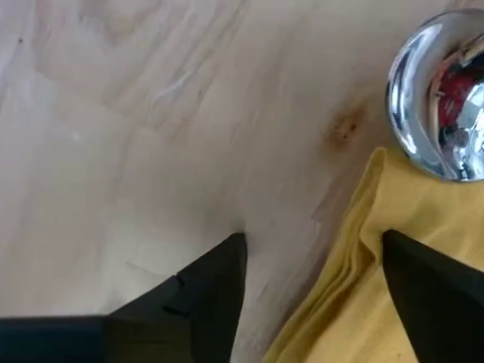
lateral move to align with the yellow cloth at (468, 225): right 4.8 cm
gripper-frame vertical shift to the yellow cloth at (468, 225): up 1.0 cm
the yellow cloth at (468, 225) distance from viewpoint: 10.0 cm
